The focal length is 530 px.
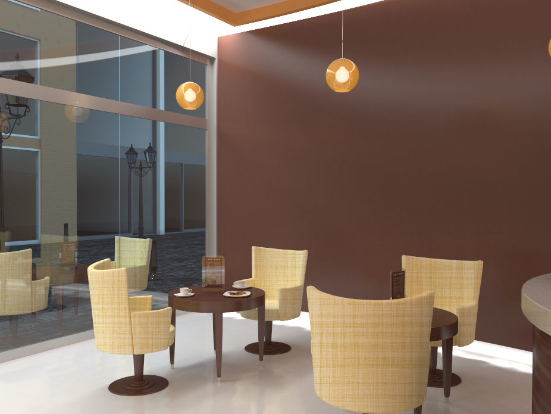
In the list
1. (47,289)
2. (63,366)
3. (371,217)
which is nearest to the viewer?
(63,366)

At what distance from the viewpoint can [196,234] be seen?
722 centimetres

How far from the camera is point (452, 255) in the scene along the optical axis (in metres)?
5.51

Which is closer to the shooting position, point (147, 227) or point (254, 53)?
point (147, 227)

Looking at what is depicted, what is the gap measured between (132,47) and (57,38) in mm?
1015

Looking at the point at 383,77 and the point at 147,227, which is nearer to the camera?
the point at 383,77

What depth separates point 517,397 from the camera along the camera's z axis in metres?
4.07

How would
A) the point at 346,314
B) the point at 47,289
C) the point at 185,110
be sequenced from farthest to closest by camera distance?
the point at 185,110
the point at 47,289
the point at 346,314

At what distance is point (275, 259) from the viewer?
572cm

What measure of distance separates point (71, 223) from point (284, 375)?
9.02ft

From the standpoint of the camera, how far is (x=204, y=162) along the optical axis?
7.35 m

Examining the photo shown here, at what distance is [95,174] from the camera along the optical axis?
5804 millimetres

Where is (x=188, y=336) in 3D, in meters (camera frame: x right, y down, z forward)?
(-0.97, 1.44, 5.86)

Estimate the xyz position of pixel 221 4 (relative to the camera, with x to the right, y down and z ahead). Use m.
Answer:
(-0.69, -2.57, 6.73)

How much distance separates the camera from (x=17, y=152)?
5.04 m

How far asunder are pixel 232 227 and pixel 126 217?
1.62 m

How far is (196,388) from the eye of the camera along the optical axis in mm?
4253

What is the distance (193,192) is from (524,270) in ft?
13.7

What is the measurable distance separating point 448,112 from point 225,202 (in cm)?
326

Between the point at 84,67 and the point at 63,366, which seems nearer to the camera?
the point at 63,366

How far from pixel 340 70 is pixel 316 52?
2112mm

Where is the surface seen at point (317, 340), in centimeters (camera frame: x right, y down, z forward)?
(24, 77, 305)

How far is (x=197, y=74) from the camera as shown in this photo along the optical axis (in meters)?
7.20
